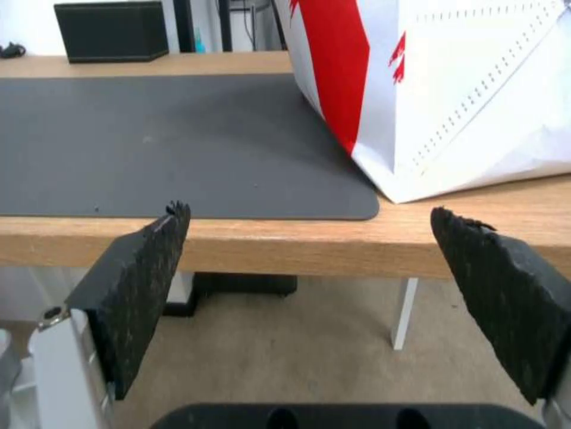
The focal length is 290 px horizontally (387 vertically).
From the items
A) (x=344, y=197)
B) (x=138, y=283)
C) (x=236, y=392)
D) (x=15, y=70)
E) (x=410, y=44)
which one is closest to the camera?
(x=138, y=283)

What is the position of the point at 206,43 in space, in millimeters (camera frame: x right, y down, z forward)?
(-322, -511, 1133)

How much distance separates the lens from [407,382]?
96.3cm

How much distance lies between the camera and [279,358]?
3.356 ft

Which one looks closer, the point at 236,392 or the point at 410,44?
the point at 410,44

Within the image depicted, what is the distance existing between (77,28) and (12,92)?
0.235 m

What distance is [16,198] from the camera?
0.259 meters

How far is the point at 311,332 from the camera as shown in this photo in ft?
3.619

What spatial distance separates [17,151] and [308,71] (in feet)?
1.119

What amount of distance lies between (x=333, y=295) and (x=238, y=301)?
409 millimetres

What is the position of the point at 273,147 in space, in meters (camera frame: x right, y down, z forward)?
(-0.015, -0.056, 0.317)

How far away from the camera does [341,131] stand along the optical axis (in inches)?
9.88

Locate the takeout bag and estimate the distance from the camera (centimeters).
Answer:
(475,89), 21.3 centimeters

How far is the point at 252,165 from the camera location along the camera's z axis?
0.287 metres

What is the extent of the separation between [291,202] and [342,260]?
0.182 ft

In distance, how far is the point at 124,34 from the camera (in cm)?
66.4

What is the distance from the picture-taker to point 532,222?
215 millimetres

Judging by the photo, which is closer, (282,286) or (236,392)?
(236,392)
